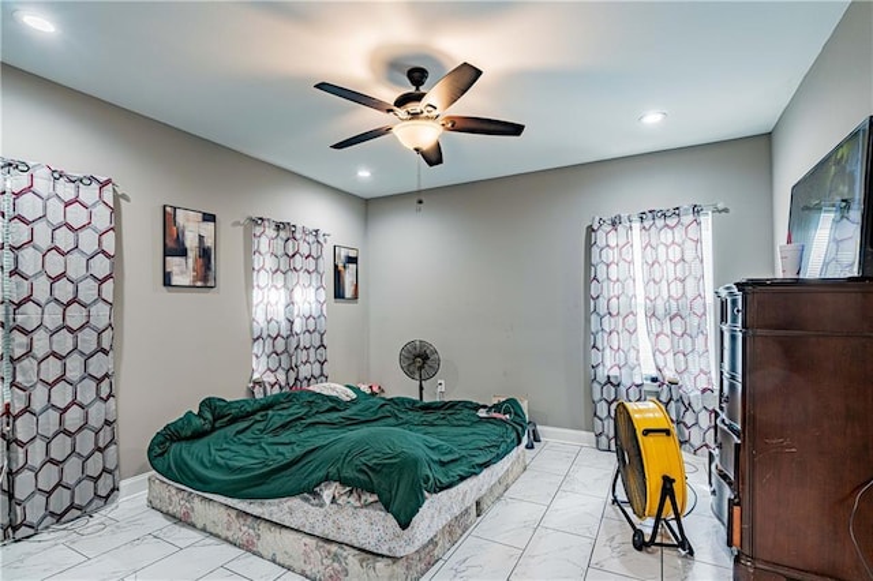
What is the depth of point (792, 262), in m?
1.855
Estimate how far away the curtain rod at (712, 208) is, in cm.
350.6
